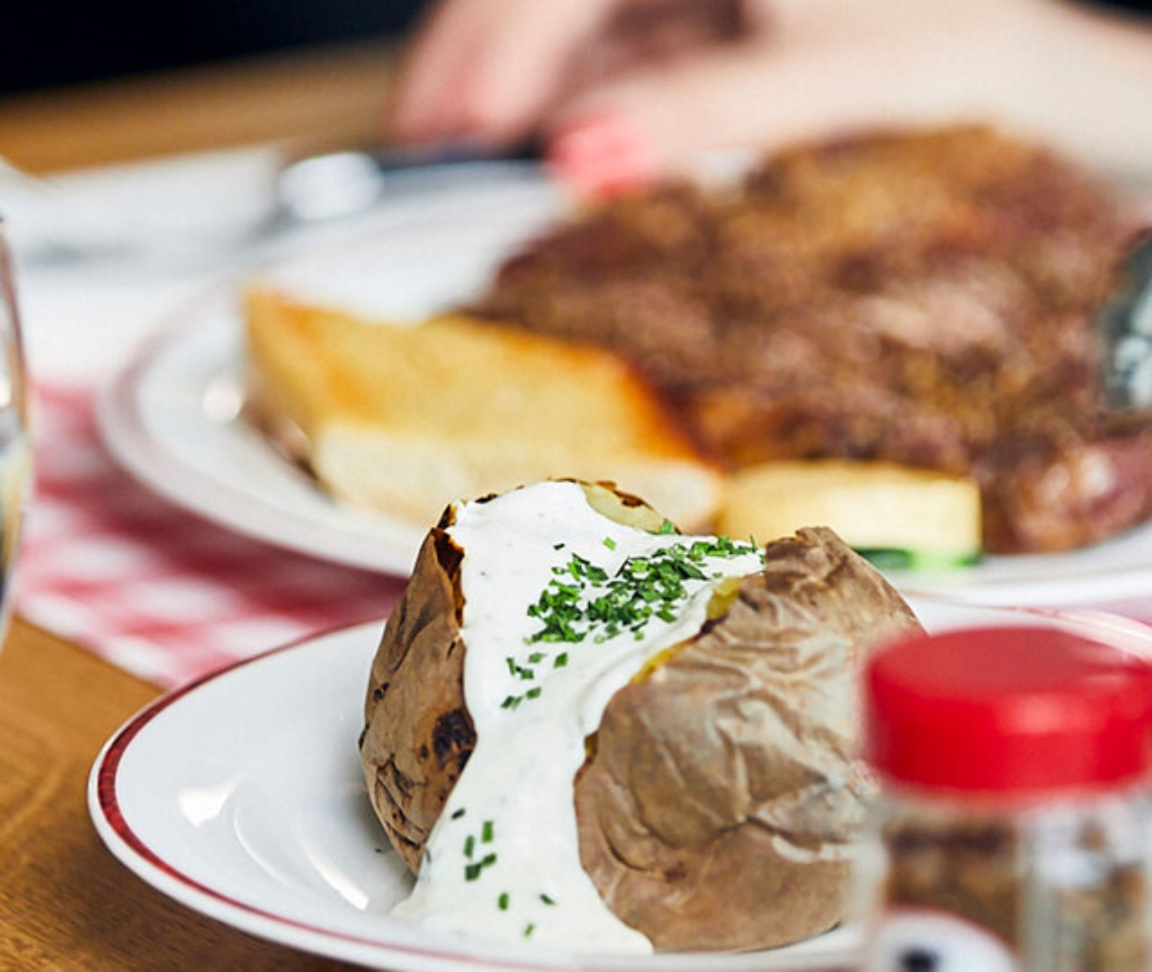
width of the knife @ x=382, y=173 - 16 mm.
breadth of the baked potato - 80 mm.
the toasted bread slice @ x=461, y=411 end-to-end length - 121 mm.
